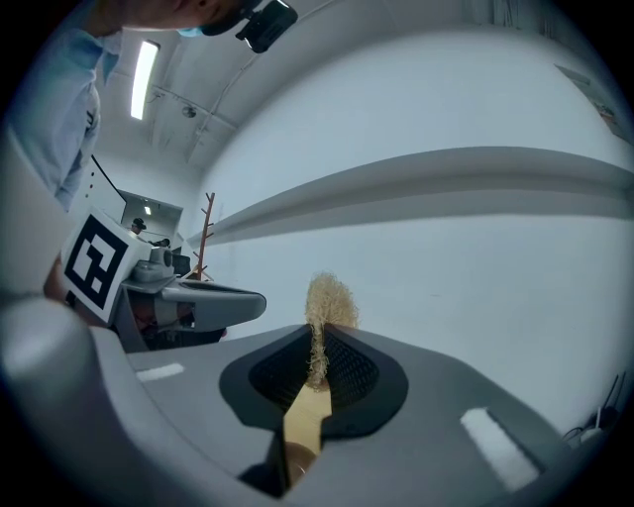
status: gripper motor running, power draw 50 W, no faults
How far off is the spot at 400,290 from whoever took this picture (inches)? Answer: 17.8
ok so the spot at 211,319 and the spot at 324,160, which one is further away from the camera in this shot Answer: spot at 324,160
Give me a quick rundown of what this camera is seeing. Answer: It's a fisheye view of a white-walled room, with a grey and black gripper in the foreground and a tan, bristly item at its tip. A person in a light blue top leans in on the left, near a black and white marker and a second grey device. A long ledge runs along the wall behind.
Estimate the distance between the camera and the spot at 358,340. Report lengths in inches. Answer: 3.2
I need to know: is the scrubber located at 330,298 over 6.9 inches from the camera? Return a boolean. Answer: false
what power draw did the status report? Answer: 50 W
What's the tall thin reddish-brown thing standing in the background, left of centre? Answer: a coat rack
